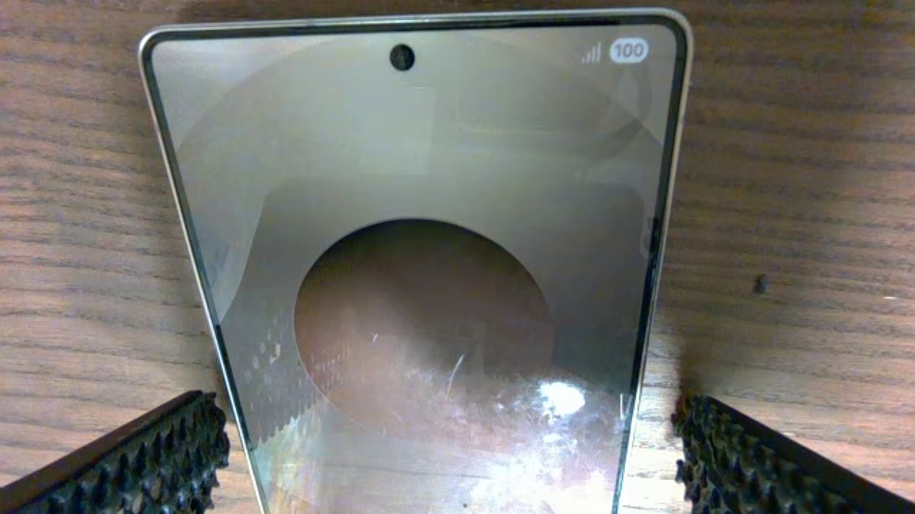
Along its own axes, the gripper should go toward the phone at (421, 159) by 5 millimetres to the left and 55 millimetres up.
